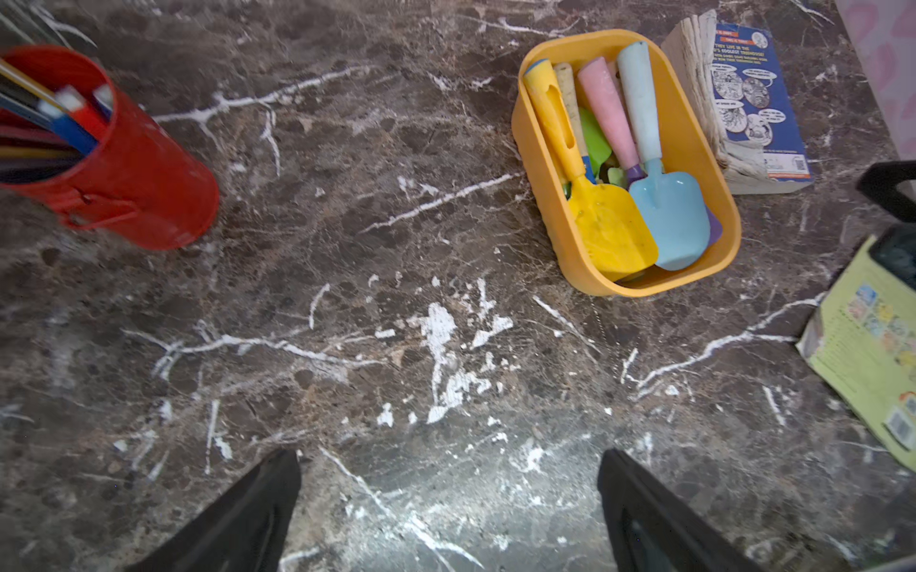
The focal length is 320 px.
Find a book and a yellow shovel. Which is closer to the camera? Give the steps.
Book: pixel (723, 60), depth ~ 37.9 cm
Yellow shovel: pixel (615, 233), depth ~ 30.9 cm
Compare the depths: 30.9 < 37.9
Closer to the camera: yellow shovel
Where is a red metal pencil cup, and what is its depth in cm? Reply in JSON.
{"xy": [138, 189], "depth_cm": 23.1}
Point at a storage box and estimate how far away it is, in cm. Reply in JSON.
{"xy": [685, 148], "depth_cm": 32.6}
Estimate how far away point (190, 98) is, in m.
0.33
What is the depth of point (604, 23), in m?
0.41
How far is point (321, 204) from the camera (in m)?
0.32
